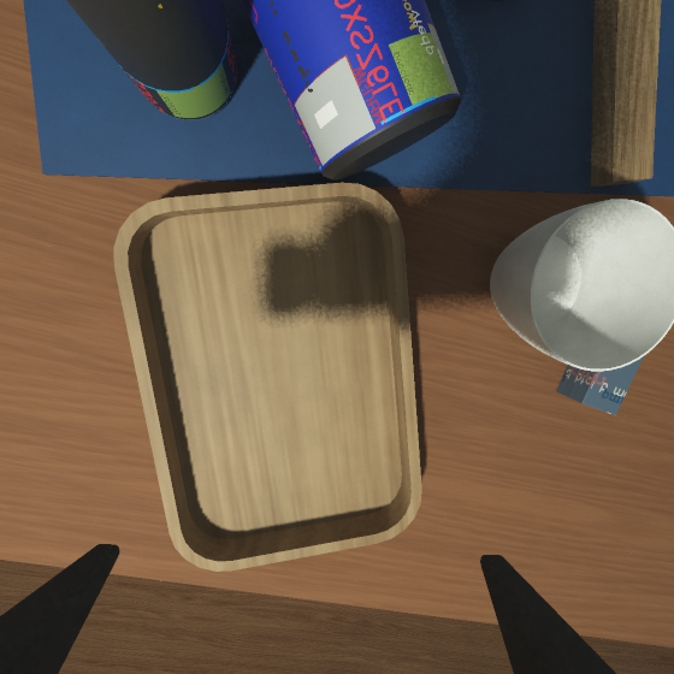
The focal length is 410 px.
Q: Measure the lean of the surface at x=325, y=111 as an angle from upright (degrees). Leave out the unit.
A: 38
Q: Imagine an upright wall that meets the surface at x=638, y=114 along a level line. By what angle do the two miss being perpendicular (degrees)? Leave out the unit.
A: 0
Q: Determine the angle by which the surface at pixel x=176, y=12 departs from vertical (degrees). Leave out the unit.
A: 0
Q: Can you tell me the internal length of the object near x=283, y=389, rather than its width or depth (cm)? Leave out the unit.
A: 20
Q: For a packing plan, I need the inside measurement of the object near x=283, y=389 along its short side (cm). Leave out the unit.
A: 14
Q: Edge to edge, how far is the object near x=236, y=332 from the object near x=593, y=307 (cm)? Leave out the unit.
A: 5
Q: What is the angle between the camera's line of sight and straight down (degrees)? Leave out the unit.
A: 13
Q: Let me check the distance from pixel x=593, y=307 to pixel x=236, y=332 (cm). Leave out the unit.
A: 22
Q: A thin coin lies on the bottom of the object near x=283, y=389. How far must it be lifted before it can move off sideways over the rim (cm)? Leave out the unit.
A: 2
